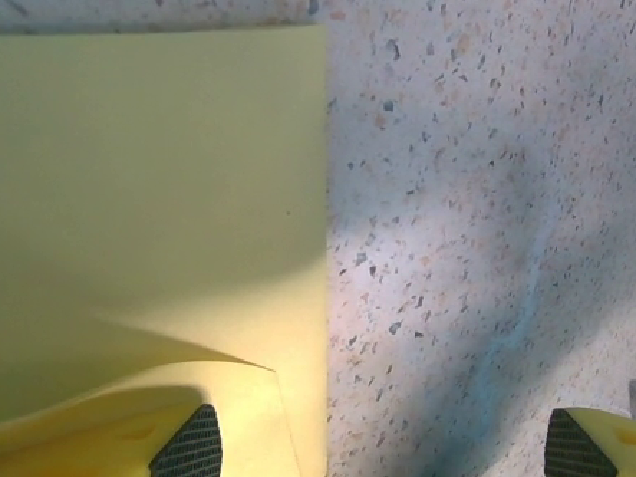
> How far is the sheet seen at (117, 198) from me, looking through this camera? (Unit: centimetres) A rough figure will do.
8 centimetres, roughly.
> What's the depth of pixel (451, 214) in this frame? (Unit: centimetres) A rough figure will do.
Approximately 14 centimetres.
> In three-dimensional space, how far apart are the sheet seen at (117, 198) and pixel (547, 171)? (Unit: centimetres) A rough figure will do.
Around 13 centimetres.
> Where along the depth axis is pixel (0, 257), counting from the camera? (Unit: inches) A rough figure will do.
I'd say 3 inches.
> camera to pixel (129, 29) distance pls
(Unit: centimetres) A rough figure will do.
I'd say 7 centimetres.
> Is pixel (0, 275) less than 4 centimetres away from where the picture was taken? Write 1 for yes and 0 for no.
0
